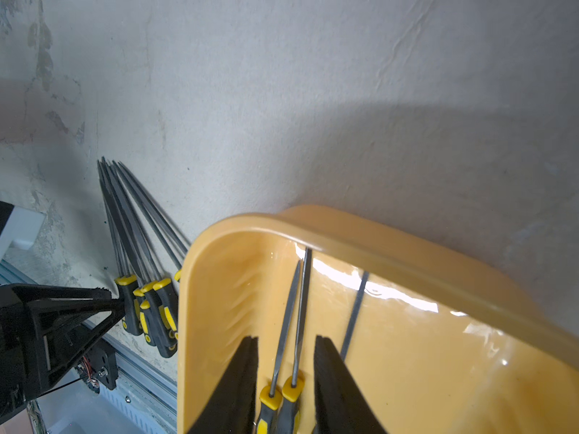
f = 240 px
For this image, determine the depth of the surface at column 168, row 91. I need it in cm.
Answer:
17.5 cm.
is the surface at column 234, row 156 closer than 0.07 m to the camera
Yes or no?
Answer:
No.
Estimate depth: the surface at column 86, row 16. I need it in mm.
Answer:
193 mm.
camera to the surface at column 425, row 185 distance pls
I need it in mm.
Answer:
119 mm.
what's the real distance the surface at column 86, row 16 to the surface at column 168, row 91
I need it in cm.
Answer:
10.2 cm.
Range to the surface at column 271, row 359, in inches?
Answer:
7.5 in.
